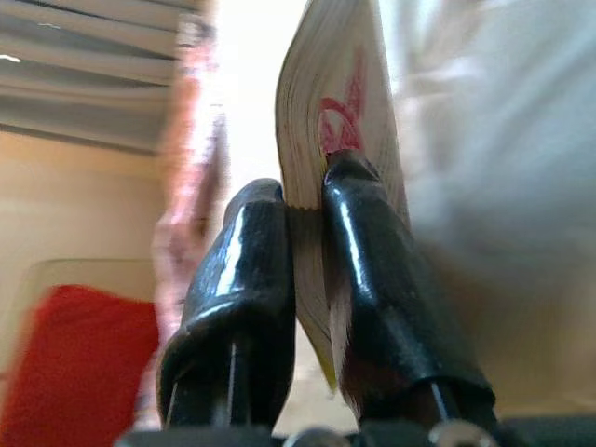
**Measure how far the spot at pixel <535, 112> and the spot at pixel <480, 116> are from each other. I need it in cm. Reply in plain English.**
distance from the spot at pixel <535, 112> to the spot at pixel <480, 116> is roughly 3cm

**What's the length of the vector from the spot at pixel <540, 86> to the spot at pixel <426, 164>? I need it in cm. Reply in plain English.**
The segment joining the spot at pixel <540, 86> and the spot at pixel <426, 164> has a length of 8cm.

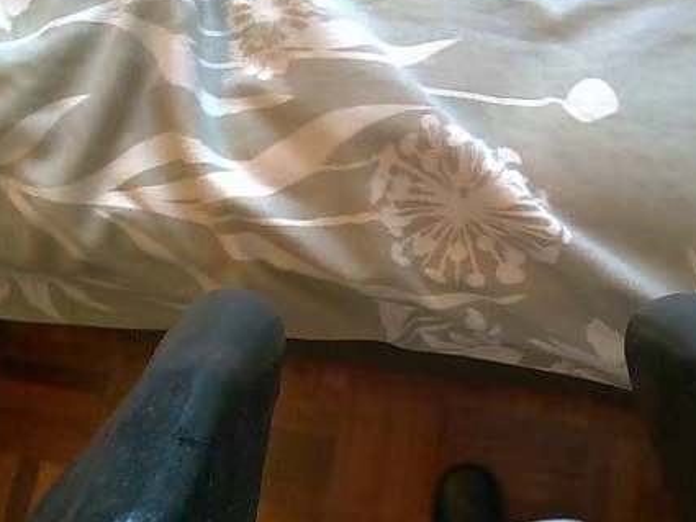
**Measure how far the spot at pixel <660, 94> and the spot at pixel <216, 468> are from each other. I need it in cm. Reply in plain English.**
distance from the spot at pixel <660, 94> to the spot at pixel <216, 468> is roughly 26cm

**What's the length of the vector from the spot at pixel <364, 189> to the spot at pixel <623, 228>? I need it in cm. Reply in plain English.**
The segment joining the spot at pixel <364, 189> and the spot at pixel <623, 228> has a length of 11cm.

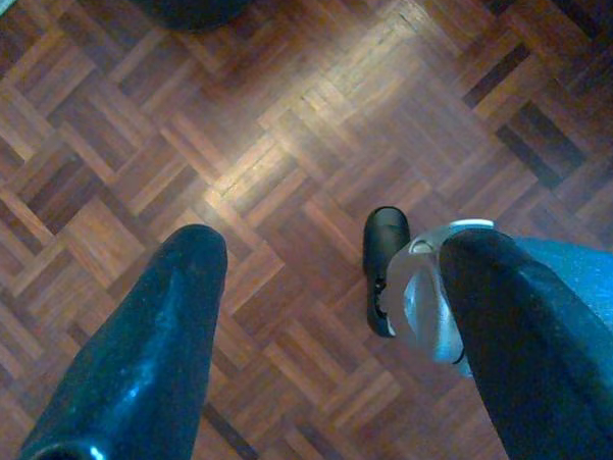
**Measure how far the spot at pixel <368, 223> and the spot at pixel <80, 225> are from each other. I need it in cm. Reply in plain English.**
distance from the spot at pixel <368, 223> to the spot at pixel <80, 225> is roughly 47cm

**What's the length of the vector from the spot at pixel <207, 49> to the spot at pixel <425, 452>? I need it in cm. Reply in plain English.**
The segment joining the spot at pixel <207, 49> and the spot at pixel <425, 452> has a length of 72cm.

